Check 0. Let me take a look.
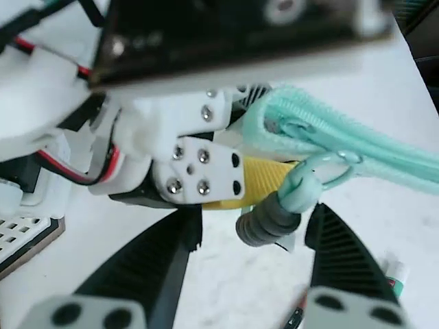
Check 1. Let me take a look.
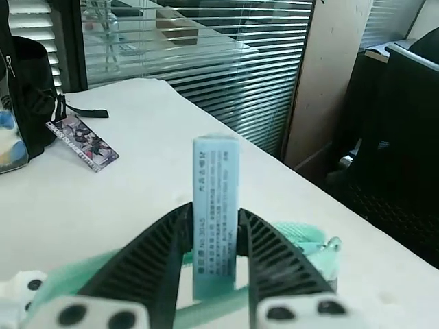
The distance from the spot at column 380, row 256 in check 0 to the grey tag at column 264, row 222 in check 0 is 29.6 centimeters.
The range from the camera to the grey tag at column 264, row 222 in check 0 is 12.7 centimeters.
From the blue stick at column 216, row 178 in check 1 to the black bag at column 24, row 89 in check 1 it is 39.3 centimeters.
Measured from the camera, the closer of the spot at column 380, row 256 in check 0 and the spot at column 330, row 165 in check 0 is the spot at column 330, row 165 in check 0.
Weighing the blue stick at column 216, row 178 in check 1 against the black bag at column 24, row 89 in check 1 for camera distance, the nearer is the blue stick.
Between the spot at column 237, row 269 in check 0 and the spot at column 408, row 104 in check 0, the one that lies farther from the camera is the spot at column 408, row 104 in check 0.
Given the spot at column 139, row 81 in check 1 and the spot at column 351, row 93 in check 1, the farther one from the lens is the spot at column 351, row 93 in check 1.
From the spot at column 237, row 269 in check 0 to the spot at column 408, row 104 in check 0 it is 35.1 centimeters.
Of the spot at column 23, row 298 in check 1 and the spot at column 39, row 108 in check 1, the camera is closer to the spot at column 23, row 298 in check 1.
